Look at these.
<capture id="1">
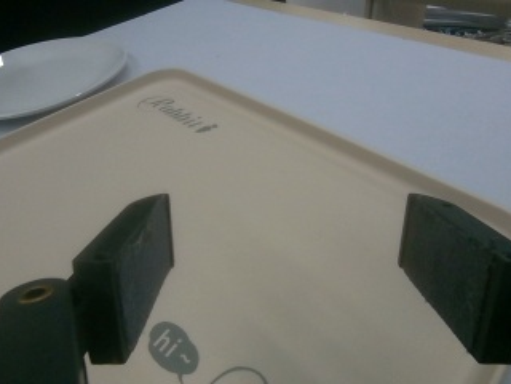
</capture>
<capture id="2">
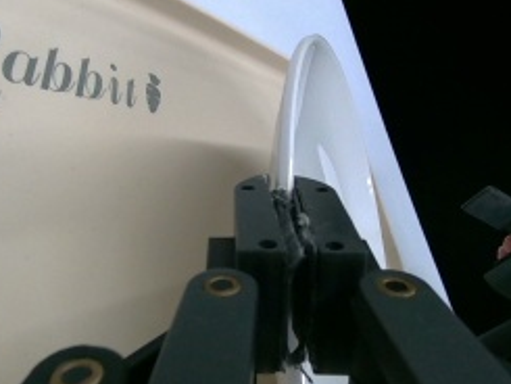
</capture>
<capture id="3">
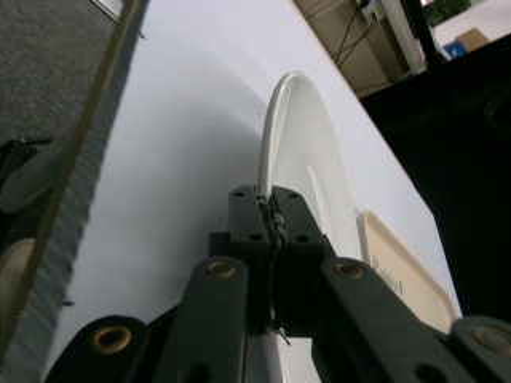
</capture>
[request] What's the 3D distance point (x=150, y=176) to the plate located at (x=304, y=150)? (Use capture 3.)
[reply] 12.7 centimeters
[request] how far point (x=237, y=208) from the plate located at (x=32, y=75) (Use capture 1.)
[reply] 34.6 centimeters
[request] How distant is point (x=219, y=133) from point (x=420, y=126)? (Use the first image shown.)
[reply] 17.0 centimeters
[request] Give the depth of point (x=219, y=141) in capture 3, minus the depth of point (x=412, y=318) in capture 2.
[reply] 12.7 centimeters
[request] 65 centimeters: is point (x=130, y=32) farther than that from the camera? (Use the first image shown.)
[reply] nope
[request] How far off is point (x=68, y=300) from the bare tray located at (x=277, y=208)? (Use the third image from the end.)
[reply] 18.0 centimeters
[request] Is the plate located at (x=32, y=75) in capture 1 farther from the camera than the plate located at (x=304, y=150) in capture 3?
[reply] yep
